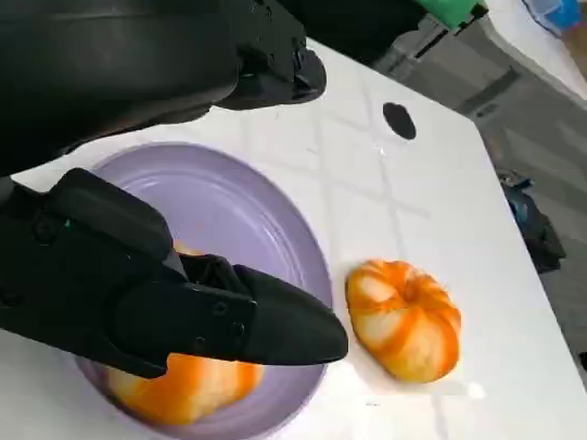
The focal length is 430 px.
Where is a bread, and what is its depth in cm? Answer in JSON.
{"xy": [180, 389], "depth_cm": 21.7}
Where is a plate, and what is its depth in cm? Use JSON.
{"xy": [251, 226], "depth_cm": 33.1}
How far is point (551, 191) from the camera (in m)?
2.307
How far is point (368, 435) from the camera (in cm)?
30.5
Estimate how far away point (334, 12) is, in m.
0.693
